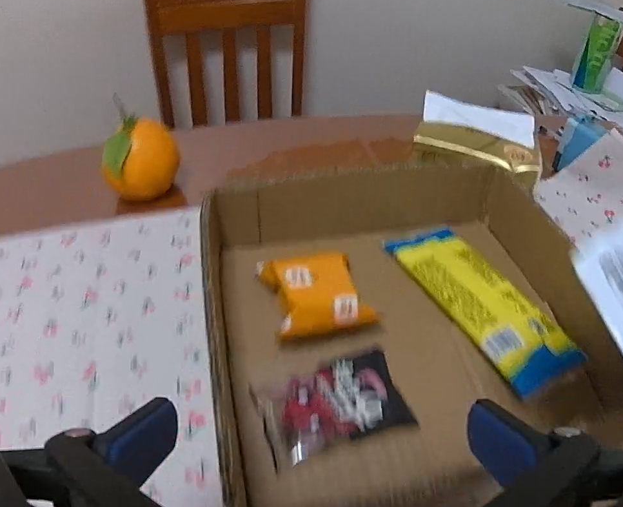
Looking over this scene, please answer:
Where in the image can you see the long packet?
[484,314]

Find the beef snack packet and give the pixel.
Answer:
(342, 405)

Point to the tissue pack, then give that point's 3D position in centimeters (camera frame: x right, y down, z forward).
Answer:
(477, 140), at (16.6, -11.6, 45.5)

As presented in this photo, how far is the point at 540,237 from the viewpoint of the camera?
0.348 meters

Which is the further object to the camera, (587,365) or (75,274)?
(75,274)

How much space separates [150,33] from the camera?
99.1 cm

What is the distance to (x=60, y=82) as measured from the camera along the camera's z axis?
1.069 meters

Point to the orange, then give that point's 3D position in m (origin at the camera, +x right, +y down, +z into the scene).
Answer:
(140, 159), at (-0.161, -0.090, 0.429)

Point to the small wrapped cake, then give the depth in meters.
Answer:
(319,295), 0.312 meters

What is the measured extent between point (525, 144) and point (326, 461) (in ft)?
1.239

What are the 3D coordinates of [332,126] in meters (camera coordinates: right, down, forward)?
(0.026, -0.161, 0.598)

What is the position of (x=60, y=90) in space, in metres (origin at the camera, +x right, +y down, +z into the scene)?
(-0.653, -0.437, 1.085)

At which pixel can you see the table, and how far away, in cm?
[303, 146], 55.6 cm

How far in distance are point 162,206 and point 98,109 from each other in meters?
0.874

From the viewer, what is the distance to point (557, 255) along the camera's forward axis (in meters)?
0.328

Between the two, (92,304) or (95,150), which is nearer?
(92,304)

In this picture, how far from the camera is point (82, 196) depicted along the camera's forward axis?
47.5cm

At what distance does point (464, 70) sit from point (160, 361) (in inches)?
50.60

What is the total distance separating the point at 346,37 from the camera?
118.1 centimetres

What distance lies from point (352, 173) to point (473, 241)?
128 mm

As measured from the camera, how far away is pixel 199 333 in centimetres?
34.1

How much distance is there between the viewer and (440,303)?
340 millimetres

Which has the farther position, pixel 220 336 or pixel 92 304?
pixel 92 304
